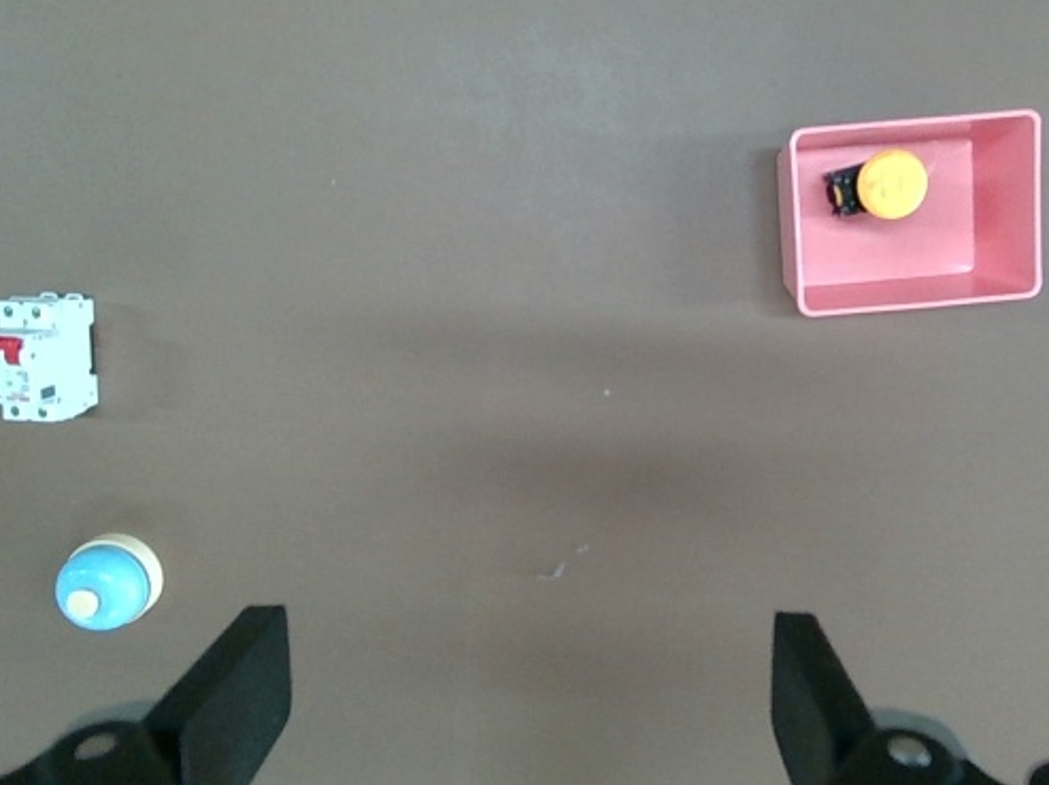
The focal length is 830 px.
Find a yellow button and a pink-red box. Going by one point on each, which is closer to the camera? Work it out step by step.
Yellow button: pixel (892, 181), depth ≈ 46.2 cm
Pink-red box: pixel (967, 249), depth ≈ 54.8 cm
Compare the depths: 46.2 < 54.8
Closer to the camera: yellow button
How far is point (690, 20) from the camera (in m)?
0.527
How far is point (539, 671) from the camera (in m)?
0.598
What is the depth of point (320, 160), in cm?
54.1
